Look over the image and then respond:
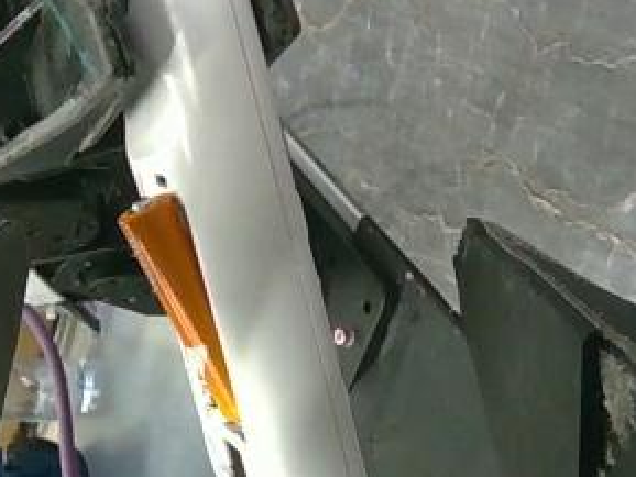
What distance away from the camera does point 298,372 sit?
0.148m

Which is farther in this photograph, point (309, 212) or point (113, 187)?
point (309, 212)

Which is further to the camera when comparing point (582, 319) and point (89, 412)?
point (89, 412)

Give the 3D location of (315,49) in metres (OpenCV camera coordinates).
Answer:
(-0.001, -0.109, 0.489)

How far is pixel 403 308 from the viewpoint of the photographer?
0.407m

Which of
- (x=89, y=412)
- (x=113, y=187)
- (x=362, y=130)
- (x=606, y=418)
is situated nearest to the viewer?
(x=606, y=418)

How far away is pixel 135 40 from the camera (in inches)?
5.51

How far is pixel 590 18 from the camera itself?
1.052 ft

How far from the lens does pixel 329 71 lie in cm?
47.5

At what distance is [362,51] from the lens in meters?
0.449

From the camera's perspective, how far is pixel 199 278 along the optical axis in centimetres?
15.0

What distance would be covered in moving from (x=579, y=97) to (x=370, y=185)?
0.444ft

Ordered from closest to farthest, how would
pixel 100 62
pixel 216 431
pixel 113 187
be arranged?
1. pixel 100 62
2. pixel 216 431
3. pixel 113 187

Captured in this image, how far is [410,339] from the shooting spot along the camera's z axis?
401mm

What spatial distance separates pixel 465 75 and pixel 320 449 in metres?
0.260

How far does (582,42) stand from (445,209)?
0.098 m

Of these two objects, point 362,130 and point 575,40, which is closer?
point 575,40

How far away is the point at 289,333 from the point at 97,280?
262 mm

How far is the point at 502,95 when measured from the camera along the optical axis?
0.359 metres

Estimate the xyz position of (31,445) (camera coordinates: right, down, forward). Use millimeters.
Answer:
(-246, 177, 745)

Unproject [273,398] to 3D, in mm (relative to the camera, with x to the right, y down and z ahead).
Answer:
(-8, 27, 149)

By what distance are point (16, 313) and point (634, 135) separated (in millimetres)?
233
